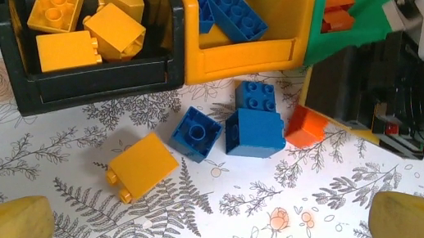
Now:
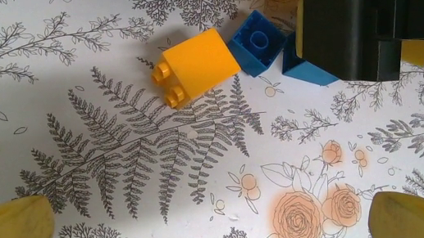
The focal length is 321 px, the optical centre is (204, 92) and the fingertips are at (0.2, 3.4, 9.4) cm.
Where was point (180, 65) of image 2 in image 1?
[125, 171]
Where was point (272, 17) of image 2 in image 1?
[213, 103]
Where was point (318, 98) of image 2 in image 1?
[262, 170]
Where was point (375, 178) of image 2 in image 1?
[323, 237]
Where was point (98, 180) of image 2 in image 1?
out of view
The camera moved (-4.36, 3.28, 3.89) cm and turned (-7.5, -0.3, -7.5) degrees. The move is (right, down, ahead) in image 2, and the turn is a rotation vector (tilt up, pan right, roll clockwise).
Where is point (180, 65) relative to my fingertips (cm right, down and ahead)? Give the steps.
Same point in image 1: (125, 171)
Lens distortion: small
With the camera's turn undone = (125, 171) rotated by (7.5, 0.3, 7.5) degrees = (122, 117)
Shift in x = 122 − 180 = -58 px
Pixels from centre = 122 − 204 = -82 px
Depth = (focal length × move right − pixels from centre × move ahead) ÷ shift = (321 × (-4.36) − (-82) × 3.89) ÷ (-58) = (-1399.56 − (-318.98)) ÷ (-58) = -1080.58 ÷ (-58) = 18.6 cm
Right of the camera = (x − centre x) × depth ÷ focal length = (180 − 204) × 18.6 ÷ 321 = -1.4 cm
Down from the camera = (y − centre y) × depth ÷ focal length = (65 − 92) × 18.6 ÷ 321 = -1.6 cm
Offset = (right, down, depth) − fingertips = (-1.4, -1.6, 18.6) − (0.2, 3.4, 9.4) = (-1.6, -5.0, 9.2) cm
Between the fingers? no
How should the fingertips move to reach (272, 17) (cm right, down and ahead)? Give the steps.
Same point in image 1: (213, 103)
Lens distortion: small
With the camera's turn undone = (213, 103) rotated by (7.5, 0.3, 7.5) degrees = (216, 62)
Shift in x = 216 − 272 = -56 px
Pixels from centre = 216 − 204 = 12 px
Depth = (focal length × move right − pixels from centre × move ahead) ÷ shift = (321 × (-4.36) − 12 × 3.89) ÷ (-56) = (-1399.56 − 46.68) ÷ (-56) = -1446.24 ÷ (-56) = 25.8 cm
Right of the camera = (x − centre x) × depth ÷ focal length = (272 − 204) × 25.8 ÷ 321 = 5.5 cm
Down from the camera = (y − centre y) × depth ÷ focal length = (17 − 92) × 25.8 ÷ 321 = -6.0 cm
Offset = (right, down, depth) − fingertips = (5.5, -6.0, 25.8) − (0.2, 3.4, 9.4) = (5.3, -9.4, 16.4) cm
Between the fingers? no
